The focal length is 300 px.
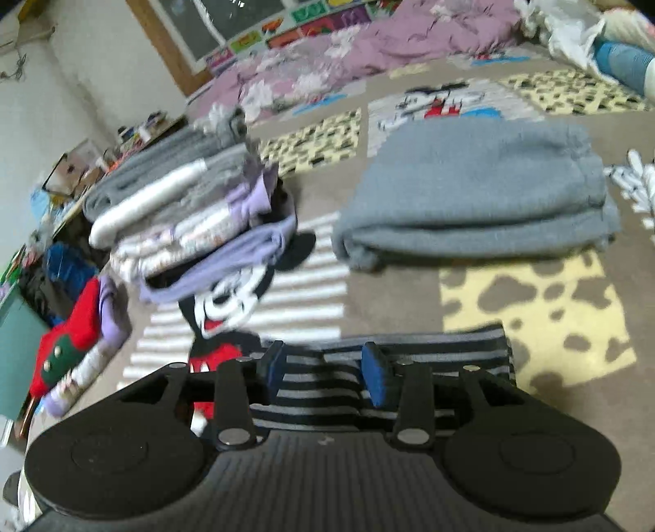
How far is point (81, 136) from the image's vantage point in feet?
4.40

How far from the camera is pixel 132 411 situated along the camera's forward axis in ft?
0.18

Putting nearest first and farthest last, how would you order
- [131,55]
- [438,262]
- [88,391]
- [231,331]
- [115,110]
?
1. [438,262]
2. [231,331]
3. [88,391]
4. [131,55]
5. [115,110]

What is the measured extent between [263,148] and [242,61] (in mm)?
835

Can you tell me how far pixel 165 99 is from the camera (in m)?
1.39

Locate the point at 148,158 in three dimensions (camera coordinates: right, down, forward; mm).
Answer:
(-215, -145, 309)

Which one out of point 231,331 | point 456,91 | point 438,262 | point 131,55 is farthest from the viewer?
point 131,55

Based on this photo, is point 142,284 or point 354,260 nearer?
point 354,260

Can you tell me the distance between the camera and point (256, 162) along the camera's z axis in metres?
0.34

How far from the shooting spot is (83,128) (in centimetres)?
135.3

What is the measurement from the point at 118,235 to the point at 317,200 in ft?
0.89

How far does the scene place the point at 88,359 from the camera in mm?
334

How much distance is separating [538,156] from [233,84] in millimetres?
1334

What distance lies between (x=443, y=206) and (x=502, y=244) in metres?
0.05

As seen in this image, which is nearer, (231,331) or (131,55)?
(231,331)

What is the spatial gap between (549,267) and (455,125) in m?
0.16

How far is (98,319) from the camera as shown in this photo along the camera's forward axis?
1.197 feet

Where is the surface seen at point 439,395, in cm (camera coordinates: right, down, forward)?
(3.4, 3.5, 8.0)

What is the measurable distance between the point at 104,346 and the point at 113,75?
1908 millimetres

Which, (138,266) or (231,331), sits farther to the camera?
(138,266)

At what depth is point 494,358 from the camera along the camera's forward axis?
0.475 feet

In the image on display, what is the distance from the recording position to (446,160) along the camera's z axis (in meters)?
0.23

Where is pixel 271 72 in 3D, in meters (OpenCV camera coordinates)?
(-0.216, -0.846, 1.045)
